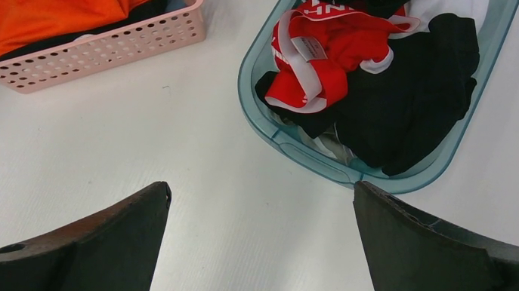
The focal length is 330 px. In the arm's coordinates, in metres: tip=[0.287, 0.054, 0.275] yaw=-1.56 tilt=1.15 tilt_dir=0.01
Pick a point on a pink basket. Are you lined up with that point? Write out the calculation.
Pink basket: at (41, 69)
Where the gripper would land if lowered straight down: (262, 219)
Offset right in the image ≈ -0.275 m
Offset up in the image ≈ 0.180 m
Image right, in the arm's axes = (cos(yaw), sin(yaw)) = (cos(-1.56), sin(-1.56)) = (0.011, -1.000)
Image up, in the arm's axes = (-sin(yaw), cos(yaw)) = (1.000, 0.011)
Move = offset right × image right + offset up × image up = -0.275 × (0.011, -1.000) + 0.180 × (1.000, 0.011) = (0.177, 0.277) m
Target = tip + move = (0.287, 0.054) + (0.177, 0.277) = (0.464, 0.331) m
Length of the move = √(0.177² + 0.277²) = 0.329 m
Lined up (within 0.02 m)? 0.329 ≥ 0.02, so no
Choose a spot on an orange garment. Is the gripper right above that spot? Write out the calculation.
Orange garment: at (30, 5)
Where the gripper would land if lowered straight down: (262, 219)
Offset right in the image ≈ -0.265 m
Offset up in the image ≈ 0.233 m
Image right, in the arm's axes = (cos(yaw), sin(yaw)) = (cos(-1.56), sin(-1.56)) = (0.011, -1.000)
Image up, in the arm's axes = (-sin(yaw), cos(yaw)) = (1.000, 0.011)
Move = offset right × image right + offset up × image up = -0.265 × (0.011, -1.000) + 0.233 × (1.000, 0.011) = (0.230, 0.268) m
Target = tip + move = (0.287, 0.054) + (0.230, 0.268) = (0.517, 0.322) m
Length of the move = √(0.230² + 0.268²) = 0.353 m
Lined up (within 0.02 m)? 0.353 ≥ 0.02, so no
